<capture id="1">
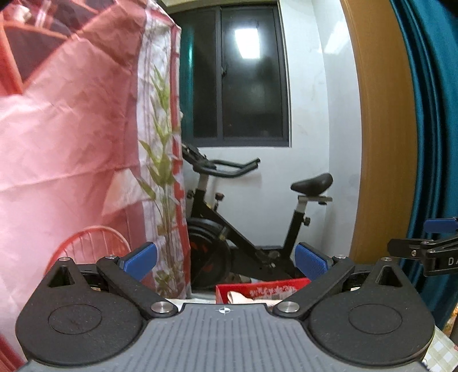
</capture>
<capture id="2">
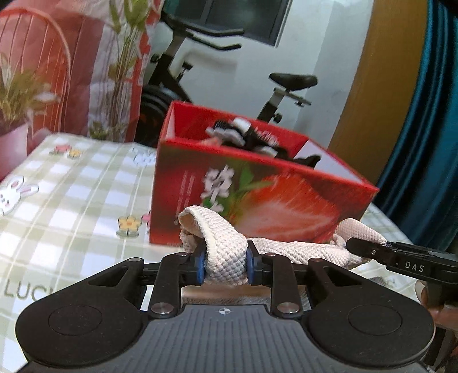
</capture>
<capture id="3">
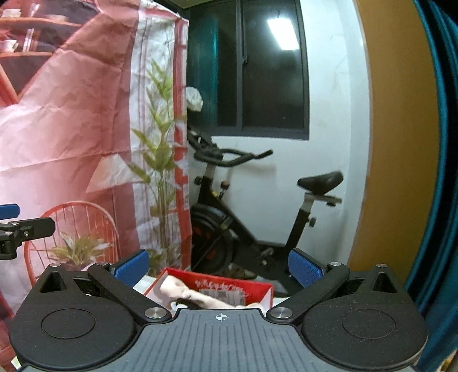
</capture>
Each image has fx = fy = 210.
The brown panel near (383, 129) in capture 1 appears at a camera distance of 70cm.
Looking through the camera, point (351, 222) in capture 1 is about 99cm away.
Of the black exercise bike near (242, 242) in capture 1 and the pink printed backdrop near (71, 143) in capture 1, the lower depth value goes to the pink printed backdrop.
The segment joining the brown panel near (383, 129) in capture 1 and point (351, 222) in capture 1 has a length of 51cm.
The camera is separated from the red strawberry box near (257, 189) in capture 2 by 22cm.
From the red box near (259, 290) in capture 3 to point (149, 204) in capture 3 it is 64cm.
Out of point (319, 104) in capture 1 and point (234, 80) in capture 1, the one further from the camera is point (234, 80) in capture 1.
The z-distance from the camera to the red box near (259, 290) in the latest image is 54cm.
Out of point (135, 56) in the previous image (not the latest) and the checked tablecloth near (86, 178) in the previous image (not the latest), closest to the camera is the checked tablecloth near (86, 178) in the previous image (not the latest).
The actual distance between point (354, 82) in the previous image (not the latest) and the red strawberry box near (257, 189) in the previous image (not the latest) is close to 81cm.
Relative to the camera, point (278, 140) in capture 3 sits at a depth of 132cm.
